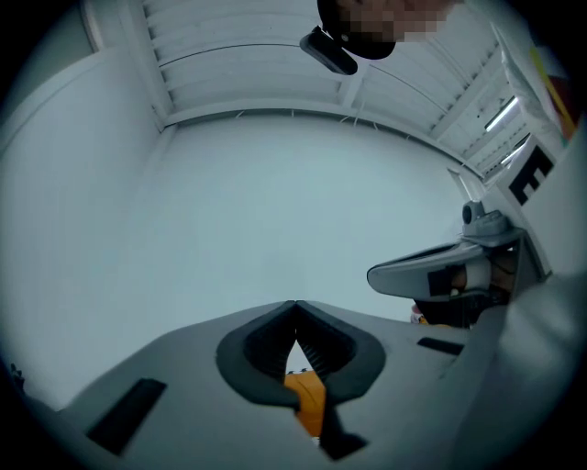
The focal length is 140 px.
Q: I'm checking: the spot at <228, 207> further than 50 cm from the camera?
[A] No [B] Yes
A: [B]
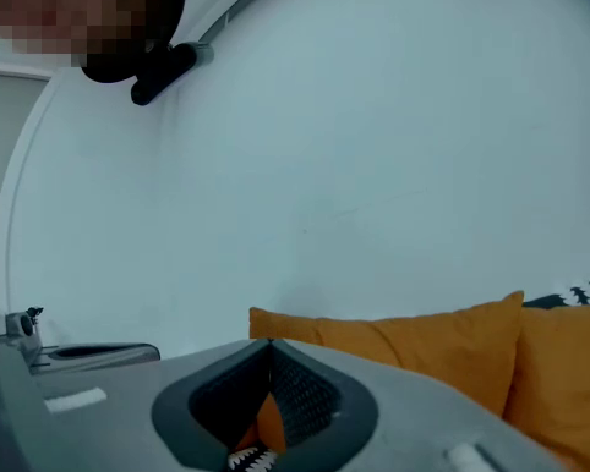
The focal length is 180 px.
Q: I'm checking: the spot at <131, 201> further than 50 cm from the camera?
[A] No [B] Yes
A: [B]
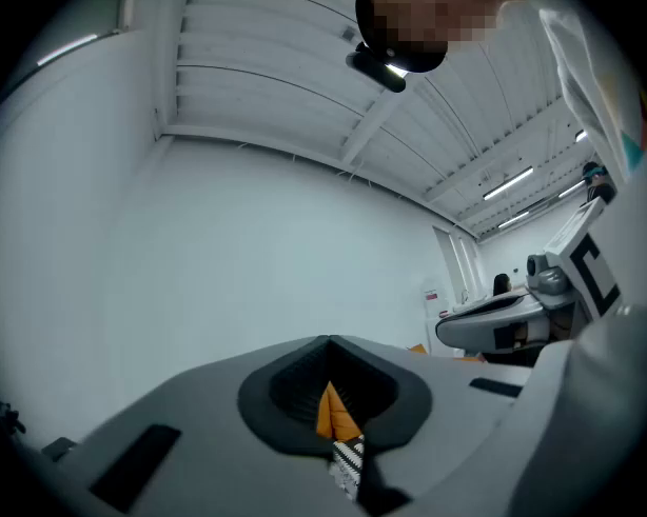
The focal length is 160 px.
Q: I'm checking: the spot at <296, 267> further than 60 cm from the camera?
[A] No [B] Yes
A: [B]
